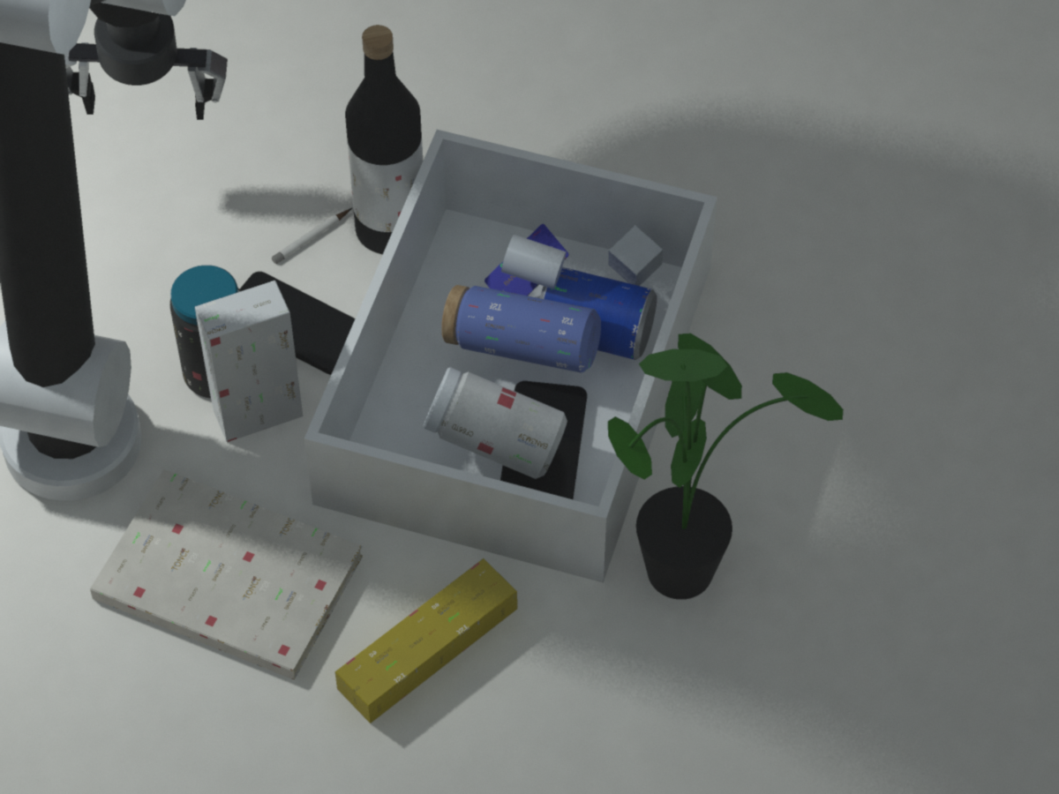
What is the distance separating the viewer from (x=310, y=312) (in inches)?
107.89

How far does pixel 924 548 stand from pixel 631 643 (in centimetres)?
30.8

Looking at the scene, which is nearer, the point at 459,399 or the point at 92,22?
the point at 459,399

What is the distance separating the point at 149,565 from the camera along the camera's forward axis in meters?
2.558

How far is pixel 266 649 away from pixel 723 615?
439mm

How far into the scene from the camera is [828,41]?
9.711ft

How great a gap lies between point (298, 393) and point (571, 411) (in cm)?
27.4

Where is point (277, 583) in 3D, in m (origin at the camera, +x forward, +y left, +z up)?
(2.547, 0.243, -0.180)

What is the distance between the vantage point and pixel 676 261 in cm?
277.5

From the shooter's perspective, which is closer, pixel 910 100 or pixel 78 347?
pixel 78 347

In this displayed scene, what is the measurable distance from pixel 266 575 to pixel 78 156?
1.921ft

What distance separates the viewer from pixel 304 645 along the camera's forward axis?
251.0 cm

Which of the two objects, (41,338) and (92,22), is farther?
(92,22)

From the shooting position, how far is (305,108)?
9.531 feet

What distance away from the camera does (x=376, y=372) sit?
8.853 ft

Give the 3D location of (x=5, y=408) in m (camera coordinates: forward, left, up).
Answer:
(2.532, 0.501, -0.011)

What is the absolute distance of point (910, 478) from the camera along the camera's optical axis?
8.650 feet
